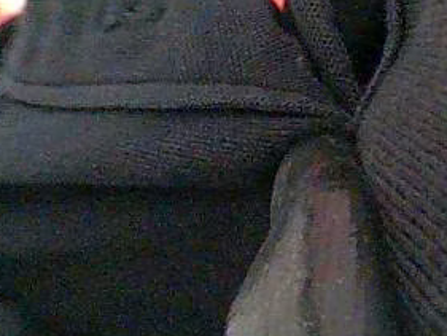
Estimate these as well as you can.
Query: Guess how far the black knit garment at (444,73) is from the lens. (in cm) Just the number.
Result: 6.3
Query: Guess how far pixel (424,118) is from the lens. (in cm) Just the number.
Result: 6.5
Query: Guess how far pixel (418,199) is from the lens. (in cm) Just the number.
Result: 6.3
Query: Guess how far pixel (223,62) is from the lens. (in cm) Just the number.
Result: 10.3
